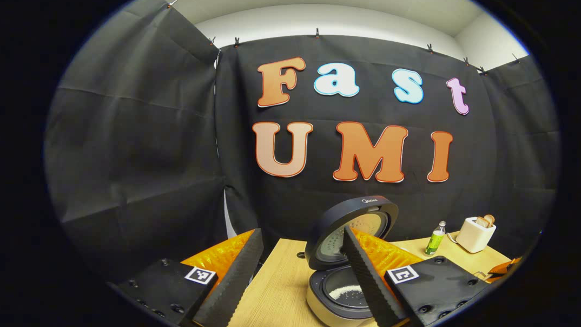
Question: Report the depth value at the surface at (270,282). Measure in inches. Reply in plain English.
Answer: Looking through the camera, the surface at (270,282) is about 19.2in away.

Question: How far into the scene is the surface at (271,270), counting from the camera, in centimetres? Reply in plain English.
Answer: Measured from the camera, the surface at (271,270) is 57.2cm away.

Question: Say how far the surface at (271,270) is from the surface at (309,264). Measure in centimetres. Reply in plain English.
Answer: The actual distance between the surface at (271,270) and the surface at (309,264) is close to 31.7cm.

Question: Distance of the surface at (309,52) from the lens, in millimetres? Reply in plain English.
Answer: The surface at (309,52) sits 817mm from the camera.

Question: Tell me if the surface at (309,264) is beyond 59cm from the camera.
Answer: no

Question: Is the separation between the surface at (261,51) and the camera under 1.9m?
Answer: yes

